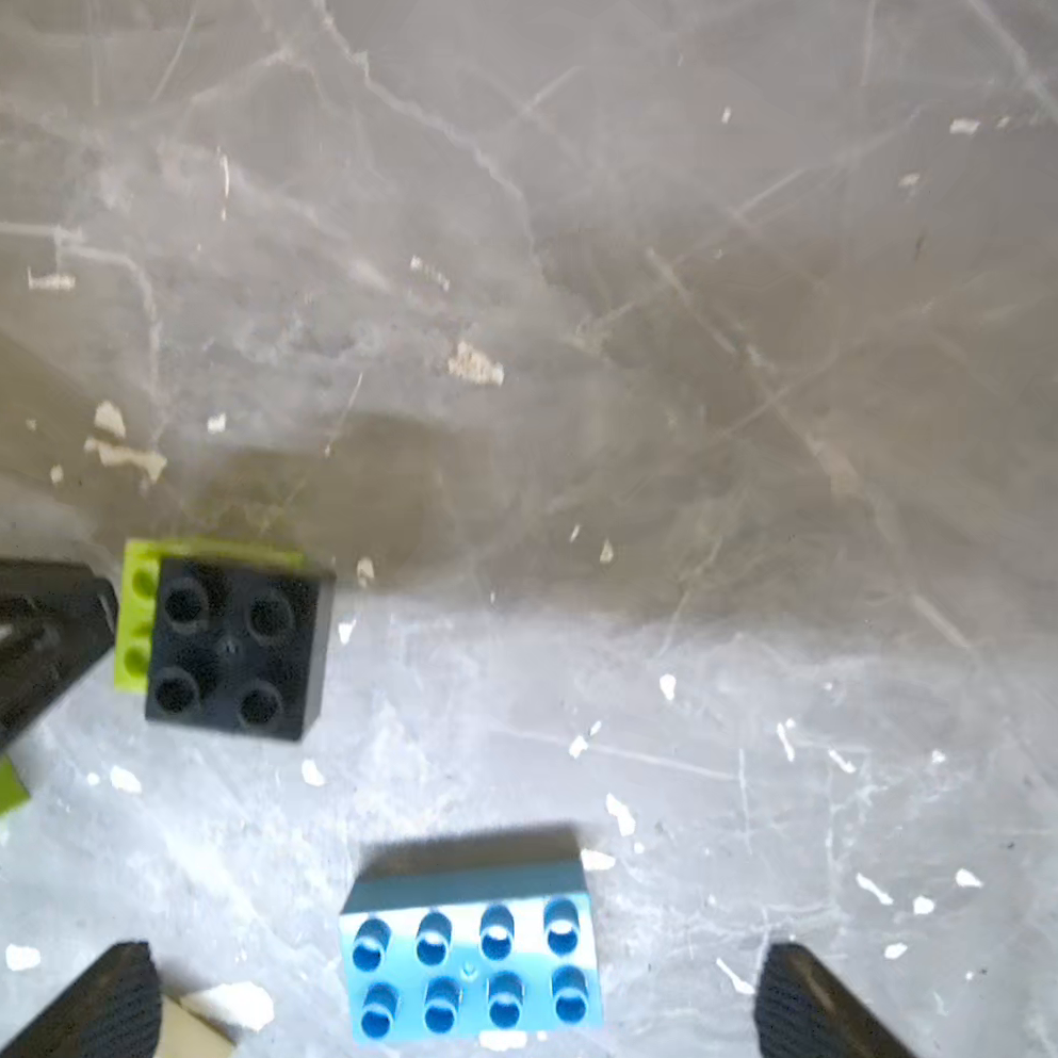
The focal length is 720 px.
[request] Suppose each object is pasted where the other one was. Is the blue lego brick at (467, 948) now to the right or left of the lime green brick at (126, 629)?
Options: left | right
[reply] left
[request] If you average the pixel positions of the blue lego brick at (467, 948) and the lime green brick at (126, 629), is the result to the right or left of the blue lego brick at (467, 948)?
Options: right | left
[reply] left
